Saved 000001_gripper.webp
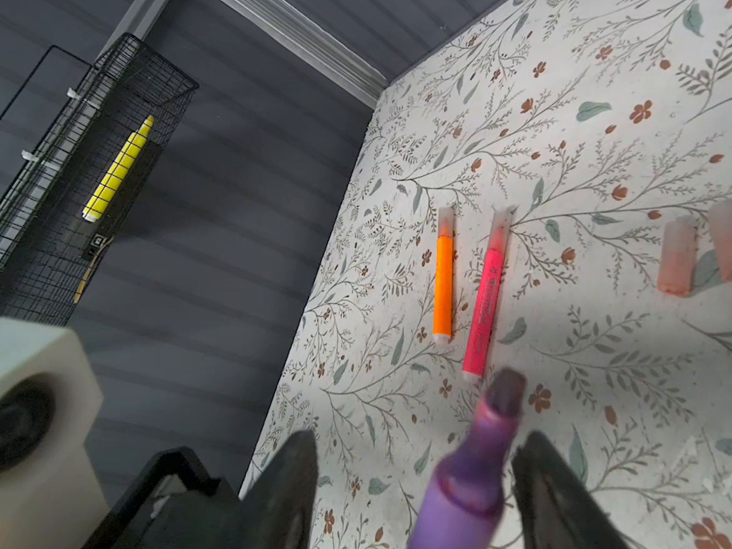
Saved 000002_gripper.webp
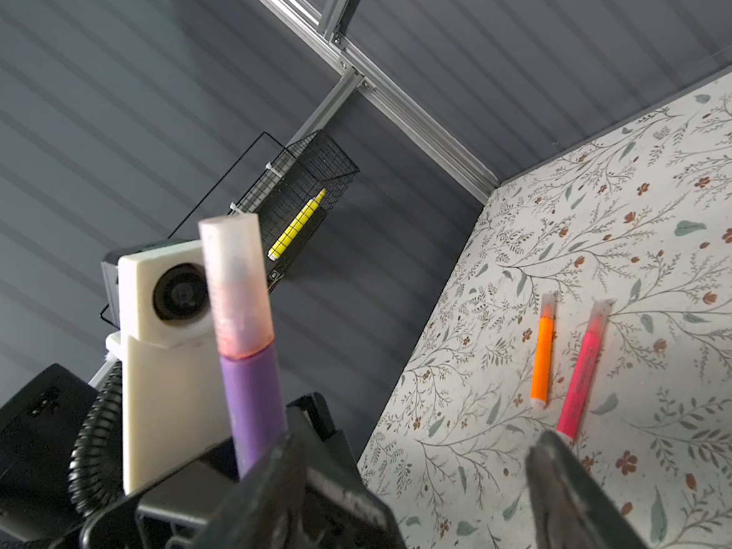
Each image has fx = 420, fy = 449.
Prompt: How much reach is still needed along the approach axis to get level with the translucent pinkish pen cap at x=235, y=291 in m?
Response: 0.032 meters

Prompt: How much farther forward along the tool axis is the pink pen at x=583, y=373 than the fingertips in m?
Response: 0.223 meters

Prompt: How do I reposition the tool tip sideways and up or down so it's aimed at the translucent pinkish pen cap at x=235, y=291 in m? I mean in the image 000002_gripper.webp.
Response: left by 0.048 meters, up by 0.019 meters

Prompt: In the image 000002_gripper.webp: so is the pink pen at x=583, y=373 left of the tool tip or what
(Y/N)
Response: N

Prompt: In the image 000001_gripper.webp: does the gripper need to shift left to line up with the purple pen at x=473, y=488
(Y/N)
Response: N

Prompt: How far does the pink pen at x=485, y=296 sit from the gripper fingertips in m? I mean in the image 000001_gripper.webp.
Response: 0.246 meters

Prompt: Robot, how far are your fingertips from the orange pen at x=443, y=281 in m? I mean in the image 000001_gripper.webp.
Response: 0.293 meters

